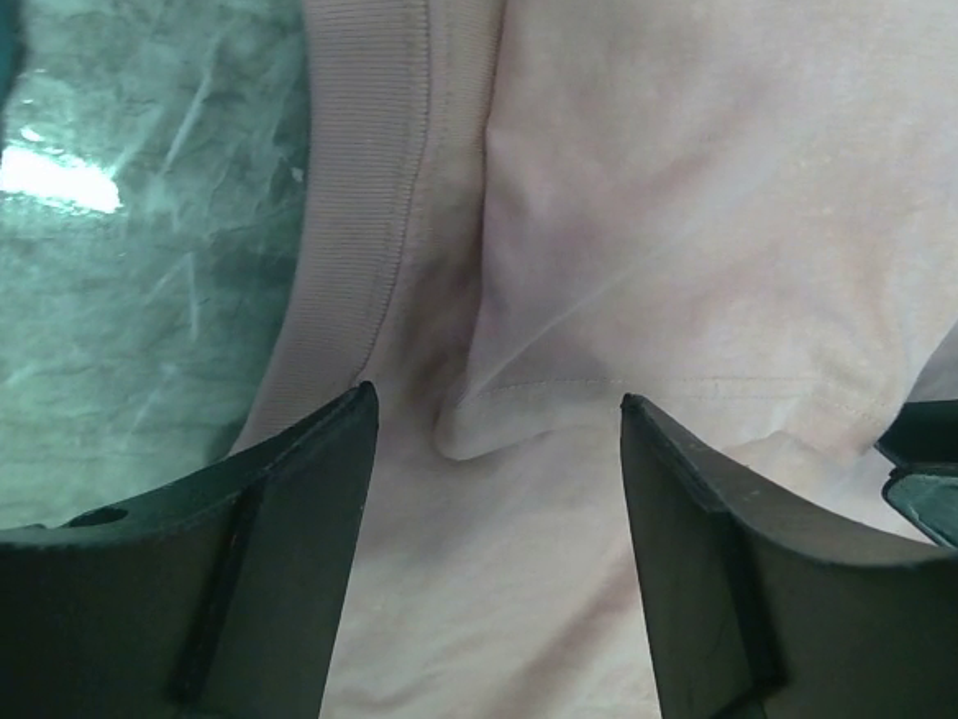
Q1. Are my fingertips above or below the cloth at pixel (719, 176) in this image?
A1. below

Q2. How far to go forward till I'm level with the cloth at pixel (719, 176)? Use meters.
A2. 0.048 m

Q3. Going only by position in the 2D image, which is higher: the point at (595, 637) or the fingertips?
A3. the fingertips

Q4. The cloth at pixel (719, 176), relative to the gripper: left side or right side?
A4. right

